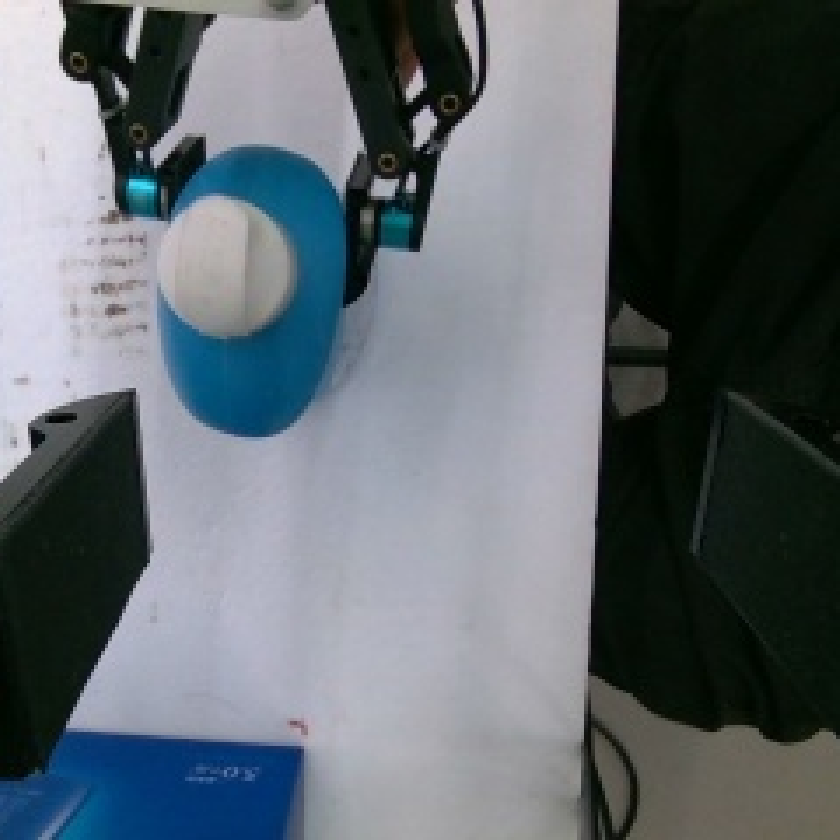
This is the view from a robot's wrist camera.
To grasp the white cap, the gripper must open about 3.3 cm.
